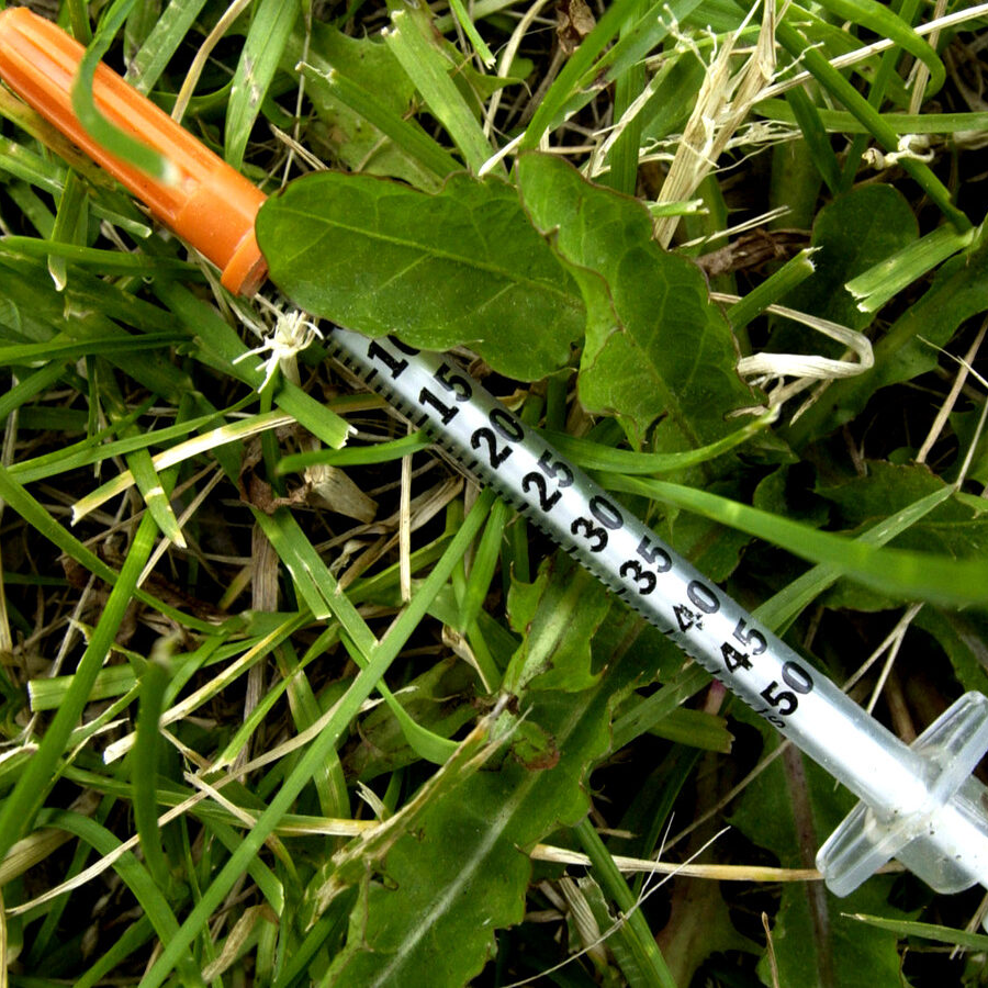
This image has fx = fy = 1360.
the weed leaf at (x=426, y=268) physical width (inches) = 0.5
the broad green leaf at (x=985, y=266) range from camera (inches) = 4.3
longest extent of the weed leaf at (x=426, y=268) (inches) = 1.0
